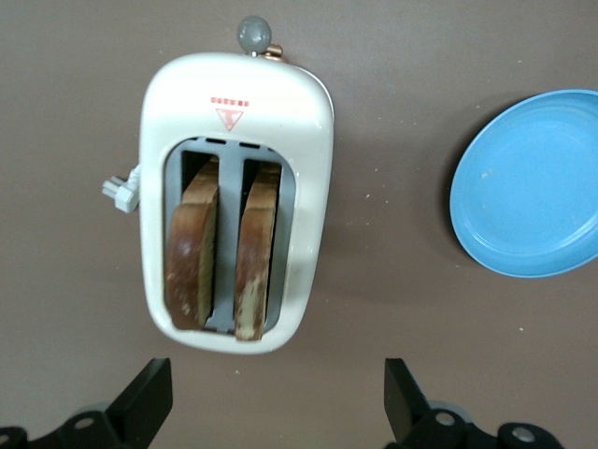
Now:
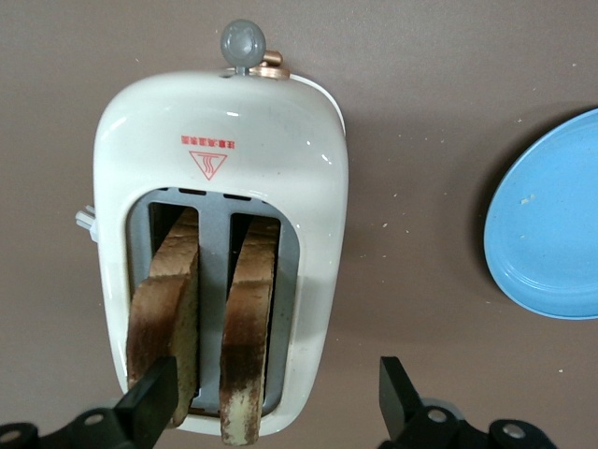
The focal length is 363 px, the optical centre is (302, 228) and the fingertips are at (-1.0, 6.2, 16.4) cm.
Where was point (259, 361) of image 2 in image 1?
[265, 260]
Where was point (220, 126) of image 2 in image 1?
[239, 90]
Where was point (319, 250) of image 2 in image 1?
[310, 186]
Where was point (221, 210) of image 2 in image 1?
[237, 156]
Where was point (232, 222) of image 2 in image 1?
[244, 166]
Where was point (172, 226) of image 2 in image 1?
[196, 173]
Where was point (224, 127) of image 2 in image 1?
[242, 90]
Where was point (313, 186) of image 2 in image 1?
[306, 135]
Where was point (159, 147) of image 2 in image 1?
[193, 104]
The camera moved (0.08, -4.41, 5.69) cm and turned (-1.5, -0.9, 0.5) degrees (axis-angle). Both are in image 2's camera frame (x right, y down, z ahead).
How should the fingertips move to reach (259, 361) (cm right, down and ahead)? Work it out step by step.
Same point in image 1: (265, 260)
Lens distortion: small
Without the rotation = (265, 260) rotated by (1.5, 0.9, -0.5) degrees = (271, 251)
Shift in y = 251 - 361 = -110 px
Pixels from centre = 251 - 228 = 23 px
Depth = (focal length · move down - pixels from centre · move ahead) / shift = (363 · (-4.41) - 23 · 5.69) / (-110) = (-1600.83 - 130.87) / (-110) = -1731.7 / (-110) = 15.7 cm
Right of the camera = (x - centre x) · depth / focal length = (259 - 302) · 15.7 / 363 = -1.9 cm
Down from the camera = (y - centre y) · depth / focal length = (361 - 228) · 15.7 / 363 = 5.8 cm
Offset = (right, down, depth) - fingertips = (-1.9, 5.8, 15.7) - (-1.0, 6.2, 16.4) = (-0.9, -0.4, -0.7) cm
If I closed now, would that point be between the fingertips? yes
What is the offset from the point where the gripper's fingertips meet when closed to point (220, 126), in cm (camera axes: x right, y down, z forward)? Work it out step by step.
Same point in image 1: (239, 90)
Lens distortion: small
Without the rotation = (239, 90) rotated by (1.5, 0.9, -0.5) degrees = (243, 80)
Shift in y = 80 - 126 = -46 px
Pixels from centre = 80 - 228 = -148 px
Depth = (focal length · move down - pixels from centre · move ahead) / shift = (363 · (-4.41) - (-148) · 5.69) / (-46) = (-1600.83 - (-842.12)) / (-46) = -758.71 / (-46) = 16.5 cm
Right of the camera = (x - centre x) · depth / focal length = (220 - 302) · 16.5 / 363 = -3.7 cm
Down from the camera = (y - centre y) · depth / focal length = (126 - 228) · 16.5 / 363 = -4.6 cm
Offset = (right, down, depth) - fingertips = (-3.7, -4.6, 16.5) - (-1.0, 6.2, 16.4) = (-2.7, -10.8, 0.1) cm
If I closed now, would that point be between the fingertips? no
